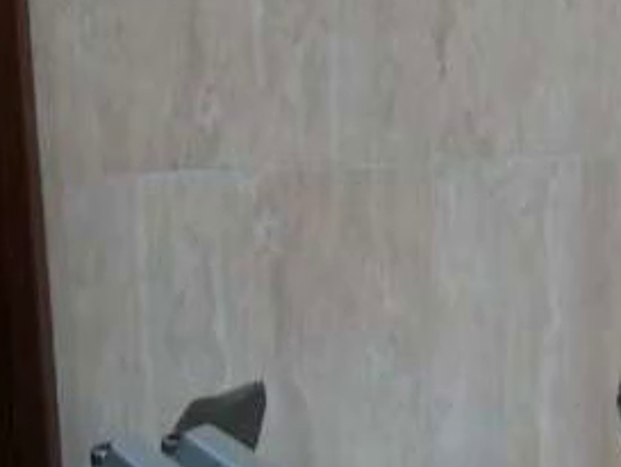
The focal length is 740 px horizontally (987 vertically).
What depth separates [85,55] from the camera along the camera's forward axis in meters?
0.503

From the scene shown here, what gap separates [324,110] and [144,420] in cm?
20.8

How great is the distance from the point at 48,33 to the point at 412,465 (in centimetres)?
33.7

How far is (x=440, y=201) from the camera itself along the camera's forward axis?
1.674 ft

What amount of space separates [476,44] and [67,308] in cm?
31.2

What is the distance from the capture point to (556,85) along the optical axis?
19.38 inches

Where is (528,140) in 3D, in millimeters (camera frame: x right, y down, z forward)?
(154, -49, 500)

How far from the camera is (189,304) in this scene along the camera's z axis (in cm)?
53.0

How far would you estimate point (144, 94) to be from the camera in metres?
0.506

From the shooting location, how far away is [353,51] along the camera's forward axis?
0.495 metres

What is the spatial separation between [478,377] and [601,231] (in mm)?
119

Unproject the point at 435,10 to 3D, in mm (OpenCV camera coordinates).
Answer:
(86, -114, 487)

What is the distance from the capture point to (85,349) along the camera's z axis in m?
0.537

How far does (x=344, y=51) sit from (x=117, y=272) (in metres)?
0.193

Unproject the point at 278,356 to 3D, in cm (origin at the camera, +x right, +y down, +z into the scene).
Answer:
(-2.0, 6.4, 53.4)

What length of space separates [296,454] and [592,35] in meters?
0.305

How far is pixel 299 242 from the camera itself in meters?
0.520

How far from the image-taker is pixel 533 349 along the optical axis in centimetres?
52.6
